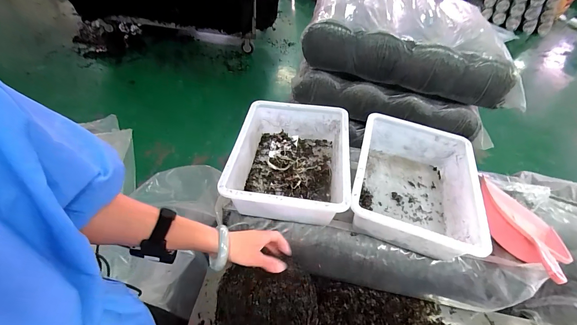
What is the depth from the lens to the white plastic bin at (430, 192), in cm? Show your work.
Edges: (421, 125), (421, 254)
Real span across the view ≈ 32.1 cm
Span in the image = 254 - 125 = 129 px
Focal length ≈ 280 px
Distance = focal length * real span / span in the image = 280 * 32.1 / 129 = 69.7 cm
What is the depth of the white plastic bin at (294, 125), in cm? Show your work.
Edges: (218, 182), (350, 181)
Real span across the view ≈ 33.3 cm
Span in the image = sqrt((350 - 218)^2 + (182 - 181)^2) = 132 px
Distance = focal length * real span / span in the image = 280 * 33.3 / 132 = 70.6 cm
